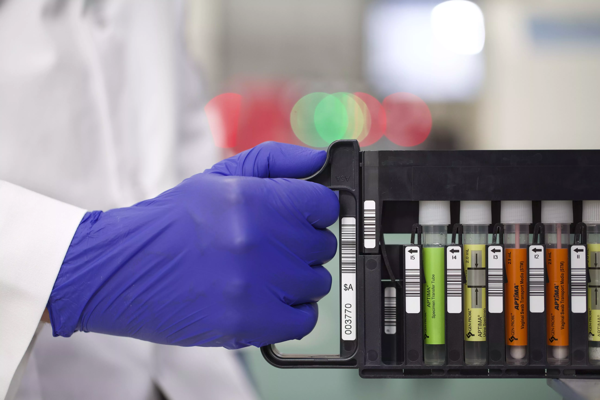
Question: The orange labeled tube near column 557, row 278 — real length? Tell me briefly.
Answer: Around 0.098 m, longest side.

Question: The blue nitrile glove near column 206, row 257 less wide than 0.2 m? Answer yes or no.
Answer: yes

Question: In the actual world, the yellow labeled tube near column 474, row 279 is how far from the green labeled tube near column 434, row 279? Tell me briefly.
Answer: About 0.024 m.

